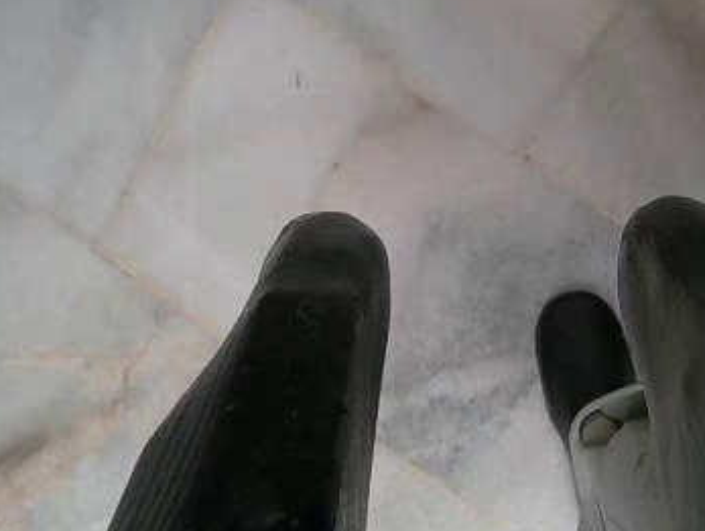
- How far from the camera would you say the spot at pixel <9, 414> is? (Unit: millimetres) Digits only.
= 739
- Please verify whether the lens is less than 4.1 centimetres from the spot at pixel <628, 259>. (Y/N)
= N.
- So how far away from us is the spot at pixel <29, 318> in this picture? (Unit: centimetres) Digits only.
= 73.1
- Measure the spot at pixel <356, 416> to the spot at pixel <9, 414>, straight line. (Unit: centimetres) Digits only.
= 73.8
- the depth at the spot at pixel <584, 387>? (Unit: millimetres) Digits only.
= 576
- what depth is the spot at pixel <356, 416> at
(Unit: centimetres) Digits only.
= 6.6
